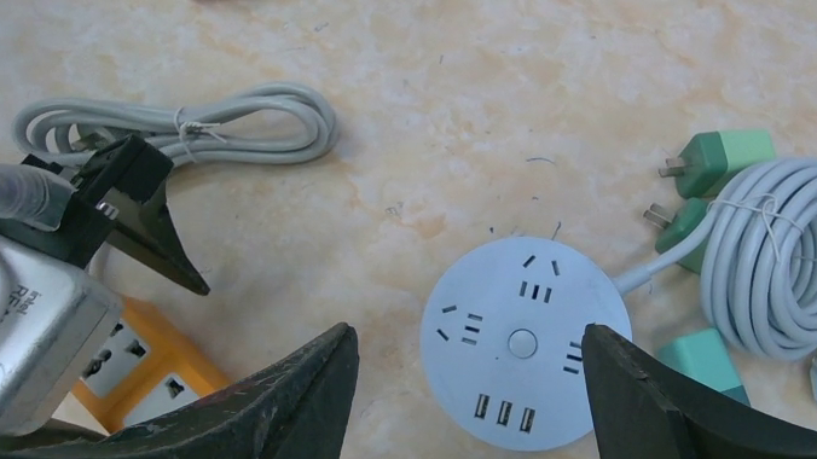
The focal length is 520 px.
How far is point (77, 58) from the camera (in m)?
0.361
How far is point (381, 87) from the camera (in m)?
0.358
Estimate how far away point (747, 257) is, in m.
0.247
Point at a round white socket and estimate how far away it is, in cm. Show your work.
Pixel: (523, 291)
Edge pixels: (479, 437), (561, 244)
Span in pixels = sqrt((561 - 479)**2 + (437 - 244)**2) = 210 px
Actual span ~ 10.6 cm
Distance from the camera = focal length * actual span / span in pixels = 520 * 10.6 / 210 = 26.2 cm
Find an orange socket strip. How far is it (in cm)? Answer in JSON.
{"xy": [150, 373], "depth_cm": 26.6}
